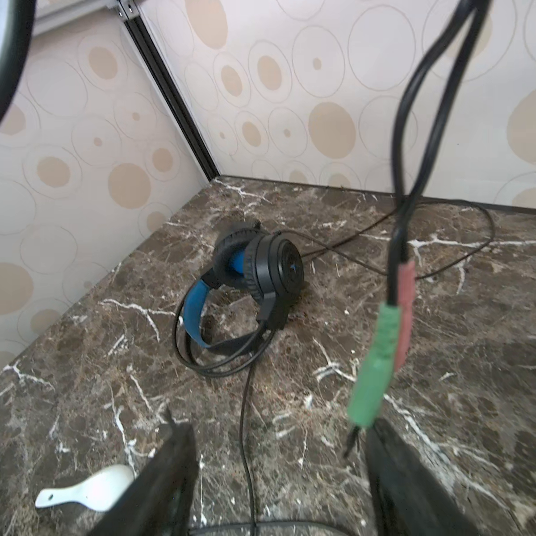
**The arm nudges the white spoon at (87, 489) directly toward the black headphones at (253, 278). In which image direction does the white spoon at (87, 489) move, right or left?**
Right.

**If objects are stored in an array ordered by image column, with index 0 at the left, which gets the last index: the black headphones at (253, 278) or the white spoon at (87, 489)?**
The black headphones.

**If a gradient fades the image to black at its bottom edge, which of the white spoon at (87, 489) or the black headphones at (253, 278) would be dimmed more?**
The white spoon.

